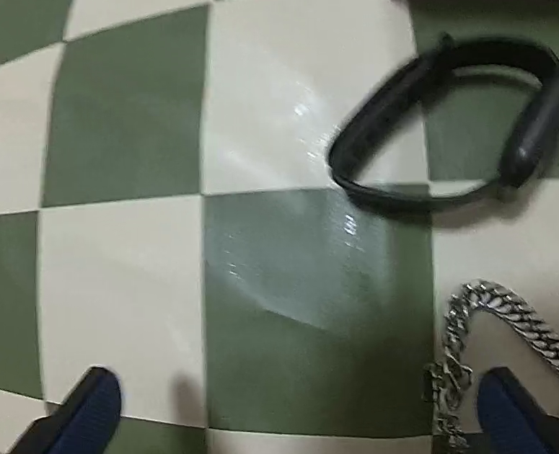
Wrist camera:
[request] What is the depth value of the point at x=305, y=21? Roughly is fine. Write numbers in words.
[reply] one hundred forty-seven millimetres
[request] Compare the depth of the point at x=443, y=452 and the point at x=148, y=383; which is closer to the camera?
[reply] the point at x=443, y=452
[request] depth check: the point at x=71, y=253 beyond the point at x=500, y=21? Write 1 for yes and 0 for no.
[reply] 1
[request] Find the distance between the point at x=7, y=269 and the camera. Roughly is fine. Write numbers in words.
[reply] one hundred sixty-five millimetres
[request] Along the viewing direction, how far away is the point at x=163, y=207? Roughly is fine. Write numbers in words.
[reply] one hundred fifty millimetres
